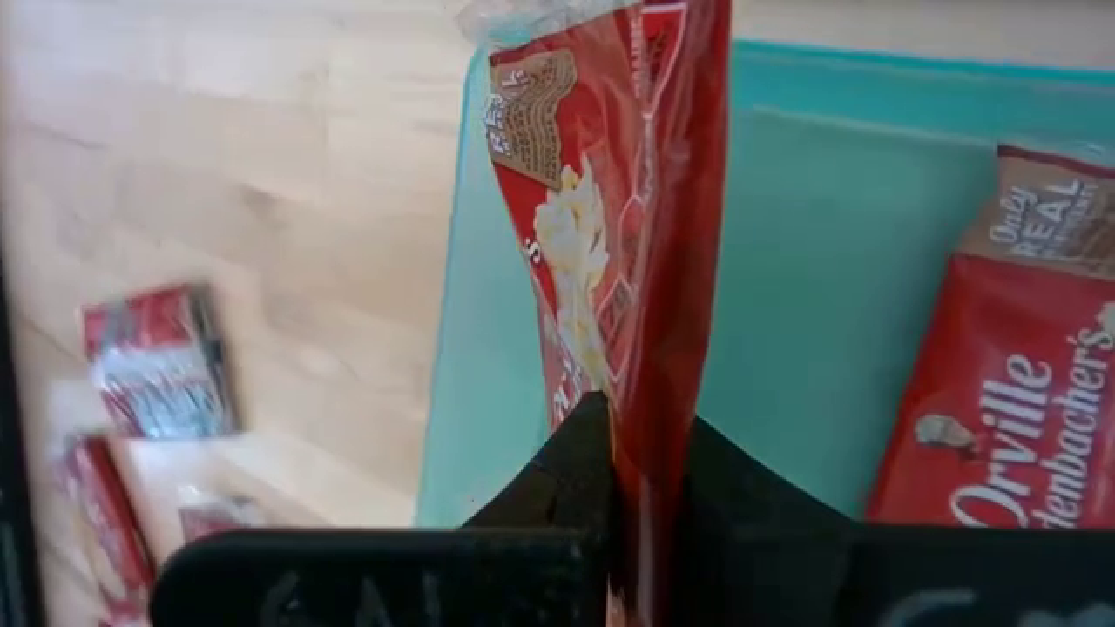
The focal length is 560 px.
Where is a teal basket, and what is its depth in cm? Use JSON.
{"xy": [868, 131], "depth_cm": 17.0}
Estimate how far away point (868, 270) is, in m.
0.18
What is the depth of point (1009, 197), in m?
0.15
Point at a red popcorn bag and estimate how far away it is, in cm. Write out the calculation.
Position in the image: (152, 342)
Edge pixels: (140, 294), (174, 437)
Apparent span = √((174 - 140)² + (437 - 294)²) = 147 px
Real span ≈ 10.2 cm
Distance from the camera = focal length × real span / apparent span = 560 × 10.2 / 147 = 38.9 cm
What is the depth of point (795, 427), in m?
0.20
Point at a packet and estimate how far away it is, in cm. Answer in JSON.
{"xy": [1000, 453], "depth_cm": 15.4}
